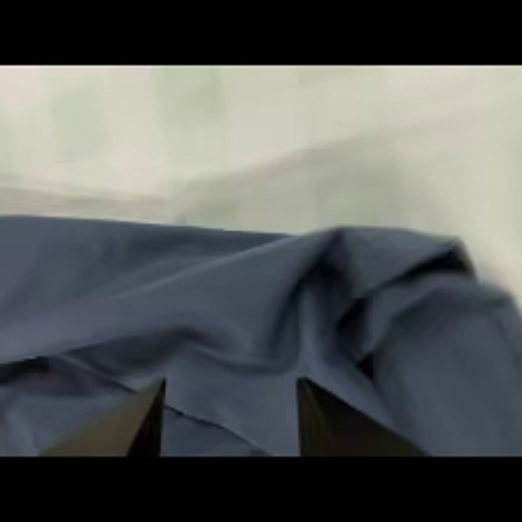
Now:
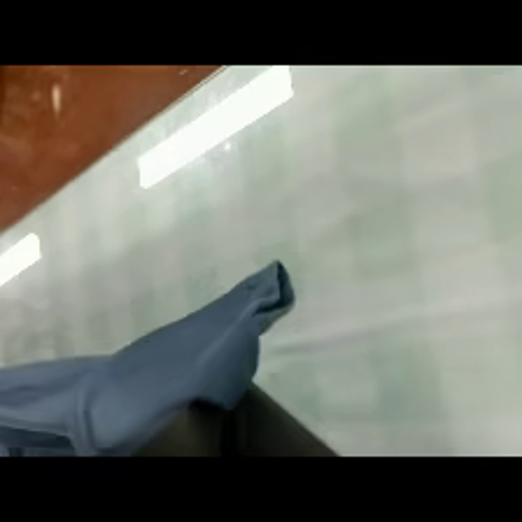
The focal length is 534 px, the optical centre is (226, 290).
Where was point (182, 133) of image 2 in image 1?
out of view
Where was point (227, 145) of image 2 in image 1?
out of view
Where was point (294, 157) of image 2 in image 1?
out of view
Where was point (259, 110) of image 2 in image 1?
out of view
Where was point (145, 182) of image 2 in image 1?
out of view
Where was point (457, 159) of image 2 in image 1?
out of view
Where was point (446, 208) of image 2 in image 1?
out of view
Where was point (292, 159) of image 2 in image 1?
out of view
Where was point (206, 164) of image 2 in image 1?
out of view
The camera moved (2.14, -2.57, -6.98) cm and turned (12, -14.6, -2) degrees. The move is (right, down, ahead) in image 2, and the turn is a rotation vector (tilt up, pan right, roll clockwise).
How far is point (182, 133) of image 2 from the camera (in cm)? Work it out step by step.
In image 1: out of view, so can't triangulate
Depth ≈ 43.6 cm
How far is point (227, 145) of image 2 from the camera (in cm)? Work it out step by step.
In image 1: out of view, so can't triangulate
Depth ≈ 39.9 cm
